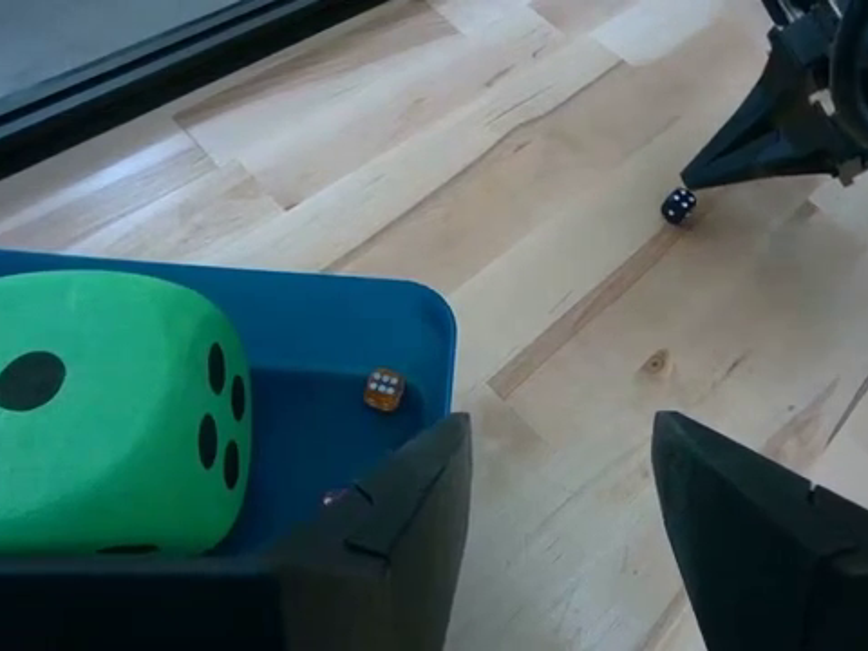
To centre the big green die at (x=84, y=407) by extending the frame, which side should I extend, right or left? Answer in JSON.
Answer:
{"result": "left"}
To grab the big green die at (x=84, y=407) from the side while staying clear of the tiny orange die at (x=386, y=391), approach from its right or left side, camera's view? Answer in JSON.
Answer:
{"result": "left"}
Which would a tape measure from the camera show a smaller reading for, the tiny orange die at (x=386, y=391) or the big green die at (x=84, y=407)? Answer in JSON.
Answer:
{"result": "the big green die"}
